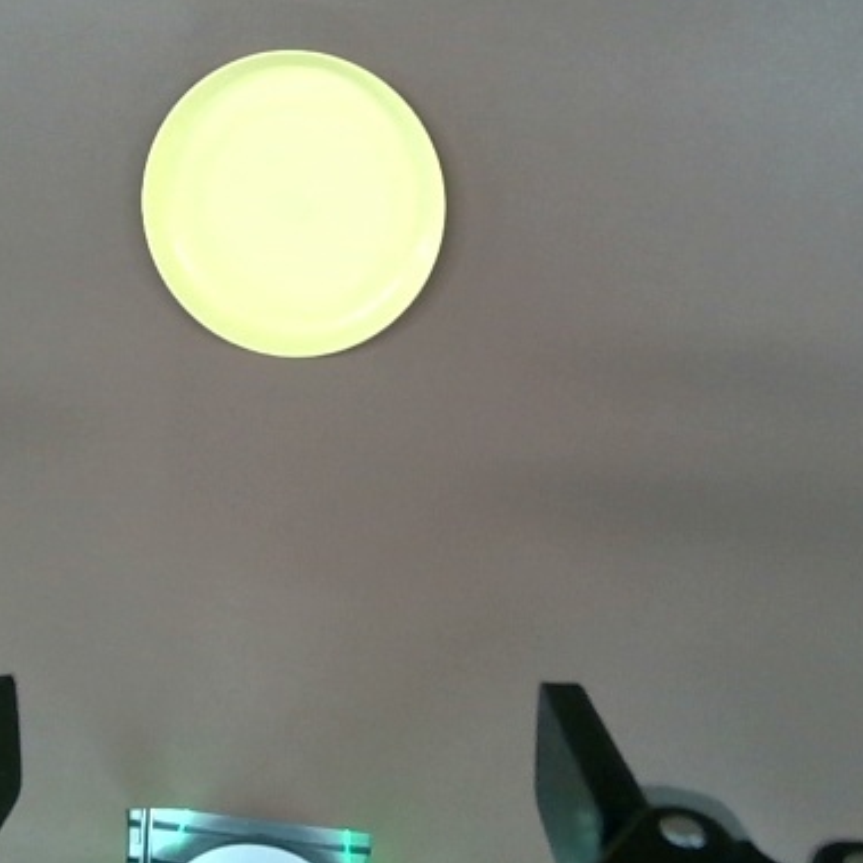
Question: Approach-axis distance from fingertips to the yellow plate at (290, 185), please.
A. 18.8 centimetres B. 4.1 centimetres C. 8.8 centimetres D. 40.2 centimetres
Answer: D. 40.2 centimetres

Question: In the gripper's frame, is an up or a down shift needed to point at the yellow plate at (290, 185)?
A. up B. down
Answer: A. up

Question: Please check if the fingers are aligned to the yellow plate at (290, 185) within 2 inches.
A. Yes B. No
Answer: B. No

